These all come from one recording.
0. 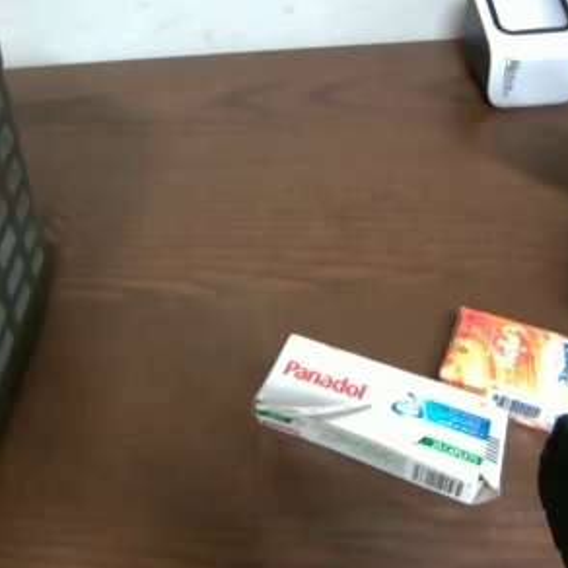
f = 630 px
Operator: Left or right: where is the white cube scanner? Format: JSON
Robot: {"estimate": "right"}
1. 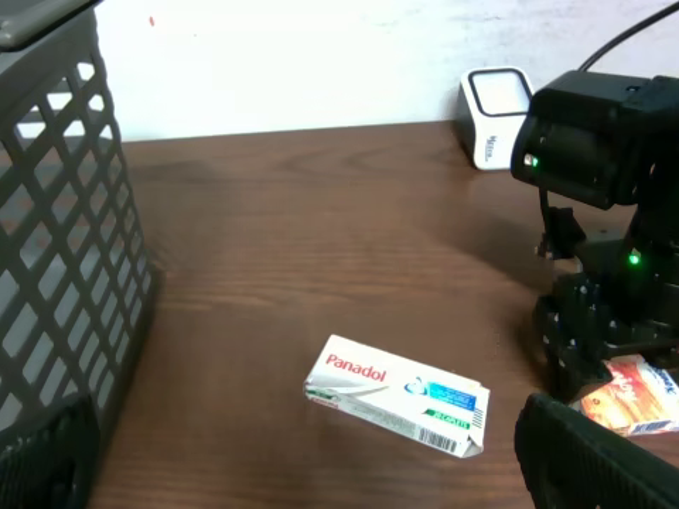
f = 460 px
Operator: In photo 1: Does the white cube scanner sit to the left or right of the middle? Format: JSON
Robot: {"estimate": "right"}
